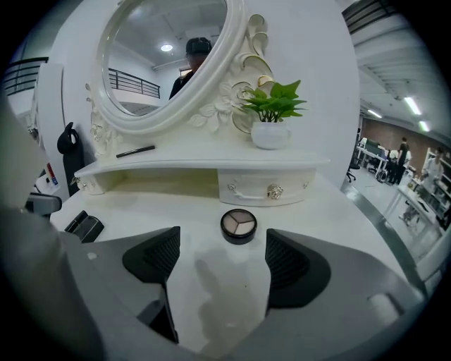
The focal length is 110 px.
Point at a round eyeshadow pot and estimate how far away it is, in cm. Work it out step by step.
Location: (238, 223)
Edges: (220, 226), (256, 226)
Apparent span = 256 - 220 = 36 px
Physical span ≈ 4.6 cm
Distance = focal length × physical span / apparent span = 110 × 4.6 / 36 = 14.1 cm
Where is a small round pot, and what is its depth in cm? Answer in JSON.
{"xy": [268, 135], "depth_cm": 15.2}
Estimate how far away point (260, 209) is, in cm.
17.5
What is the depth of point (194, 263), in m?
0.104
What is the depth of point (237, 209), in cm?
15.6
